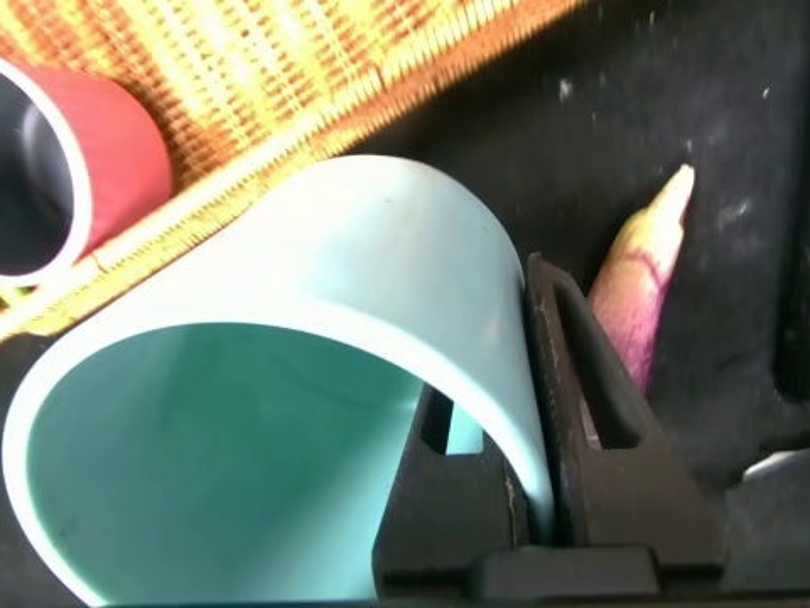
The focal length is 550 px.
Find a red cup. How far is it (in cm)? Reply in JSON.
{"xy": [54, 171], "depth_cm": 25.8}
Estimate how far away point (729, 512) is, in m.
0.270
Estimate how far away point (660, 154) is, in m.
0.230
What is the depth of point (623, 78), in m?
0.224
